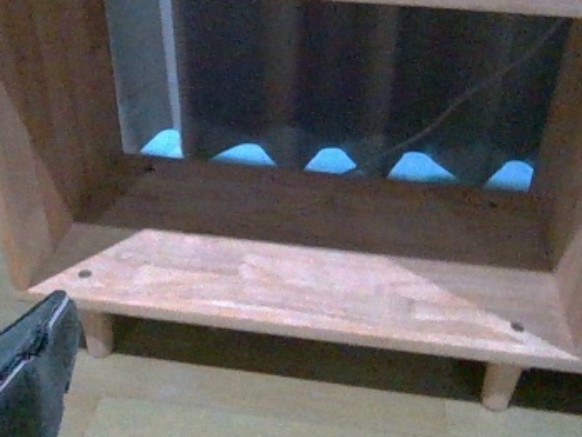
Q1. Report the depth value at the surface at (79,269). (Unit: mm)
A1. roughly 722 mm

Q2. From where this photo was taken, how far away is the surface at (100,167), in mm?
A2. roughly 819 mm

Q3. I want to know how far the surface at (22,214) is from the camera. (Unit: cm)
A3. roughly 66.8 cm

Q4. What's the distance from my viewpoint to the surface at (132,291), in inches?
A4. roughly 27.5 in

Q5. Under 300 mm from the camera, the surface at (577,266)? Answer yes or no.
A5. no

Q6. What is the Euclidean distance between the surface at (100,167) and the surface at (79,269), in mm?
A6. roughly 153 mm

